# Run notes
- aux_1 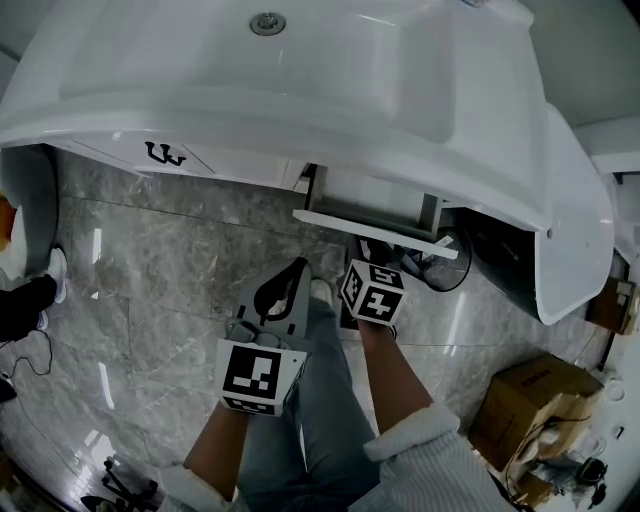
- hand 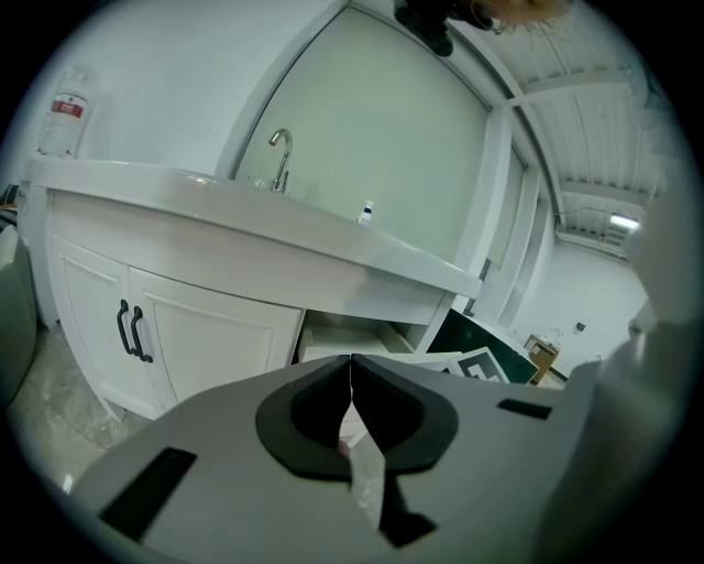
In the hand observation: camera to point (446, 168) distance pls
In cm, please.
91.4 cm.
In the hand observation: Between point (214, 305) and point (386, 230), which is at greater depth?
Point (386, 230).
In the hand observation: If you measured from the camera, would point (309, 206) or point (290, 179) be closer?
Point (309, 206).
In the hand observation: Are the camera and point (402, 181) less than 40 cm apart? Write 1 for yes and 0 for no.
0
